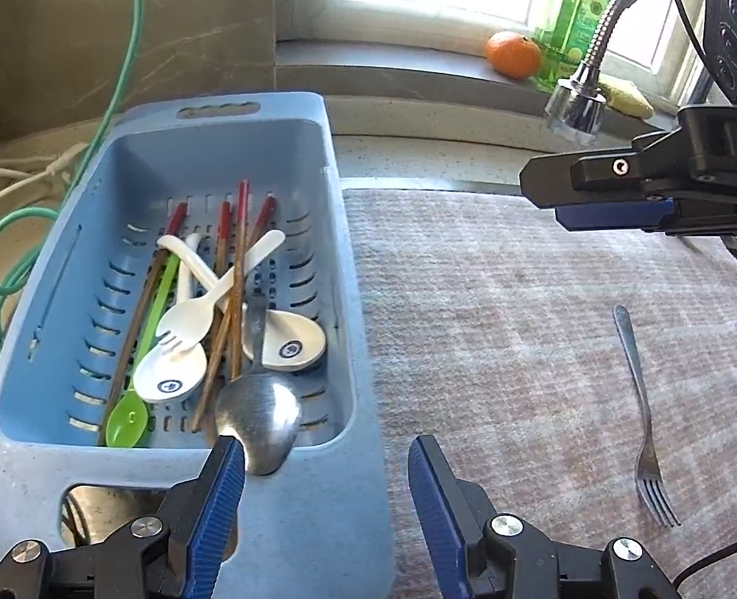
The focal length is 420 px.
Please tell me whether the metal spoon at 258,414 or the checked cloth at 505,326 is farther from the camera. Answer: the checked cloth
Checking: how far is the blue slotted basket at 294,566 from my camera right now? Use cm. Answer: roughly 12.0 centimetres
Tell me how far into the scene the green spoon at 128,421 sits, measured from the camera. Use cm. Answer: roughly 20.3 centimetres
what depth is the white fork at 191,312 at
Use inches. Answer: roughly 9.8 inches
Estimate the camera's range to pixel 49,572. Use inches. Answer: roughly 2.0 inches
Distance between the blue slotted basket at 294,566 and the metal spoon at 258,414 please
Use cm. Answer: roughly 5.9 centimetres
